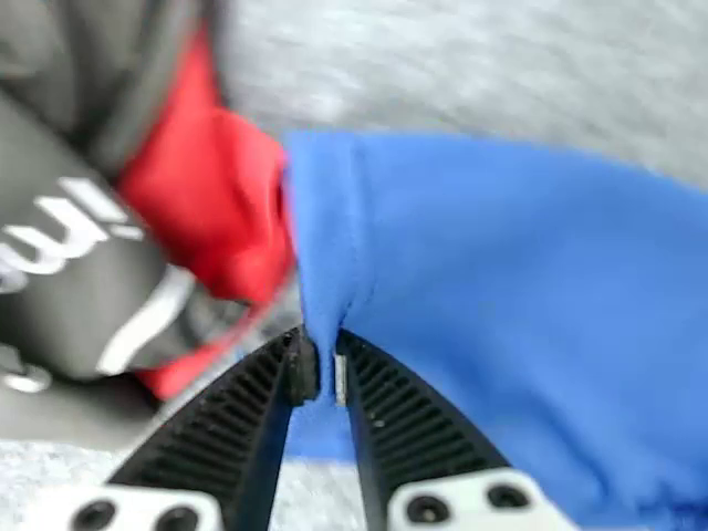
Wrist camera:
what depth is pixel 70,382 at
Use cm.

15.5 cm

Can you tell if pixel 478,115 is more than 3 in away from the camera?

Yes

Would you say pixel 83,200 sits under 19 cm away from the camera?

Yes

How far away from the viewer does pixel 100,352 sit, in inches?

5.8 in

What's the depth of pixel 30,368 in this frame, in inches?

5.7 in

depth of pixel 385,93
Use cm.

16.0 cm

